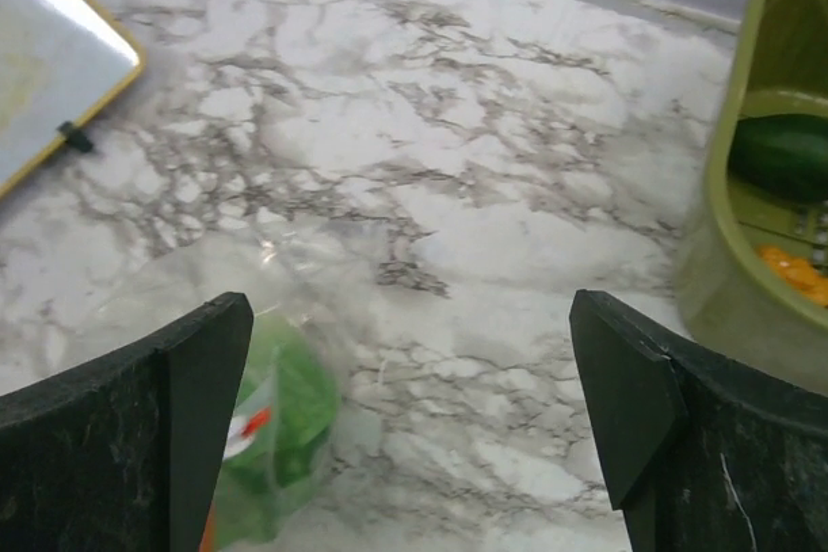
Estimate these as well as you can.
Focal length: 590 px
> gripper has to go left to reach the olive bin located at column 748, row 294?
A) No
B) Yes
A
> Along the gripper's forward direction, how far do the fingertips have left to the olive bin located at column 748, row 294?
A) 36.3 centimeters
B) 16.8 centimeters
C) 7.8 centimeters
C
